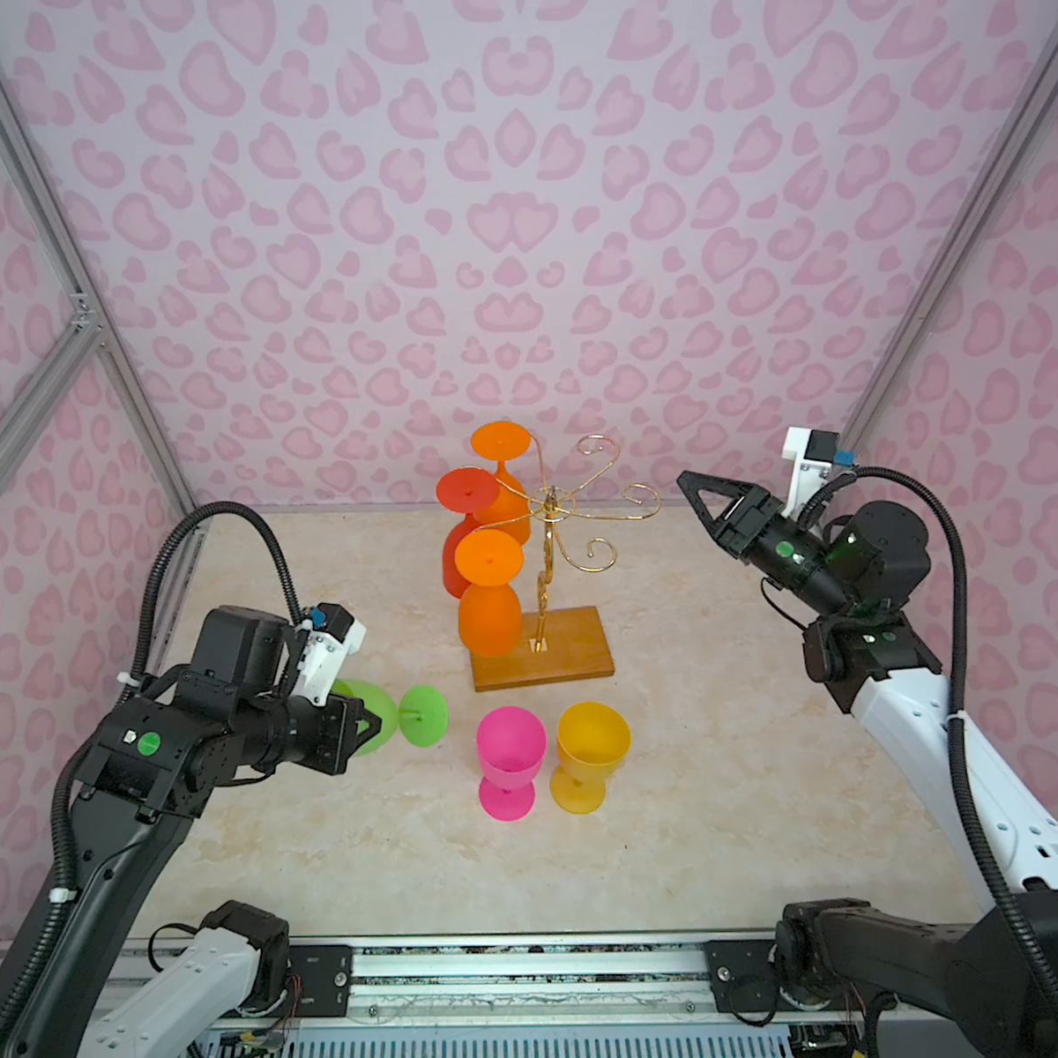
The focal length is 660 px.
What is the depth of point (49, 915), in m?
0.395
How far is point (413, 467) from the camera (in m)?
1.194
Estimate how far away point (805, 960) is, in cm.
66.8
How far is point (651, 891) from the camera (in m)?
0.812
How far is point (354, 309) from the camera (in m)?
0.976
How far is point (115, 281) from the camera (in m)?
0.927
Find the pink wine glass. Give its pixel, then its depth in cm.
(510, 740), 82.0 cm
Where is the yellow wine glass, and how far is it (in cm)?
(594, 738), 80.4 cm
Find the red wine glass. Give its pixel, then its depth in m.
(470, 492), 0.778 m
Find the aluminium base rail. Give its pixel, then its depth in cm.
(610, 991), 74.6 cm
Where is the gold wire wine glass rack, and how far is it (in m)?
(553, 508), 0.788 m
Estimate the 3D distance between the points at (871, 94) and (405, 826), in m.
1.058
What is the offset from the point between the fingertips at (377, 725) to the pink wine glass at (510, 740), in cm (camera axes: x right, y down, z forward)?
14.5, 5.4, 14.2
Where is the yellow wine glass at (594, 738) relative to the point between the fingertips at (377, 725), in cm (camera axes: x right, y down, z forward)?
24.7, 4.7, 12.6
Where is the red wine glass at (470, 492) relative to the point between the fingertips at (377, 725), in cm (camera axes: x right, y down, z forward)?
9.5, -25.0, 10.0
